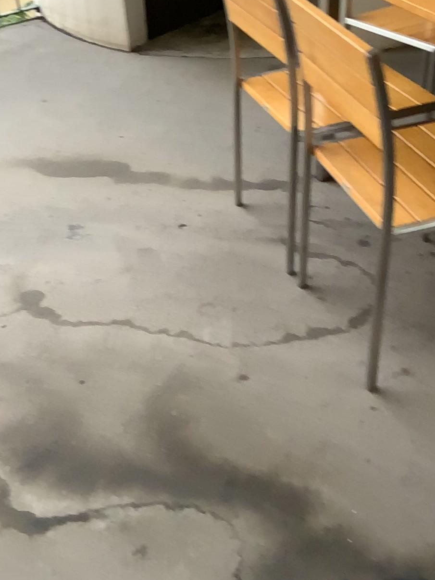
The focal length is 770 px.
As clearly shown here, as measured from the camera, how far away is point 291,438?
5.79ft

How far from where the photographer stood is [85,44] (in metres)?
3.95

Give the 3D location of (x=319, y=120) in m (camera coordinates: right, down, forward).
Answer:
(0.26, -0.43, 1.90)

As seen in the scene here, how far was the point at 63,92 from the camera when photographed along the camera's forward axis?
3425 mm

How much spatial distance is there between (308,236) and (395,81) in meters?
0.62

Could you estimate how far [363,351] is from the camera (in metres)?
1.97

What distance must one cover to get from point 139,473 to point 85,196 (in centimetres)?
126

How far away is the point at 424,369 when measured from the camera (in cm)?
191

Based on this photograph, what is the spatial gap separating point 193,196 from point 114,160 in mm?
435

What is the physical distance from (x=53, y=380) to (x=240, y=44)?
1222 mm

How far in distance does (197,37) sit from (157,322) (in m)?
2.33

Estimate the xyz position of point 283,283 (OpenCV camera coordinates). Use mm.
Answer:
(192, -21, 2222)

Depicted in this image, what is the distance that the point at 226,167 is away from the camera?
279cm

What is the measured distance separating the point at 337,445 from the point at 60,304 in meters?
0.89

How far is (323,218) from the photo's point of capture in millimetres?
2409

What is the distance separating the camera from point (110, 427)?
5.94 ft

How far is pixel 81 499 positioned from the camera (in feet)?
5.40

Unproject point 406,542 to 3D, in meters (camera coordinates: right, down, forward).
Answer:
(0.37, 0.49, 1.54)
